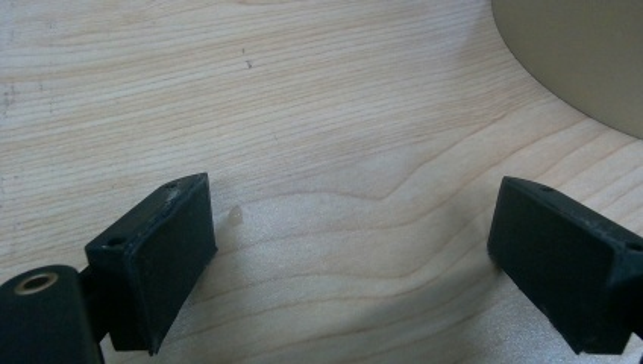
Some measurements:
distance from camera to the round tub at [592, 61]?
approximately 4.4 in
distance from camera to the tiny pale crumb at [235, 214]?
approximately 4.2 in
distance from camera to the spot at pixel [501, 34]?
approximately 5.6 in
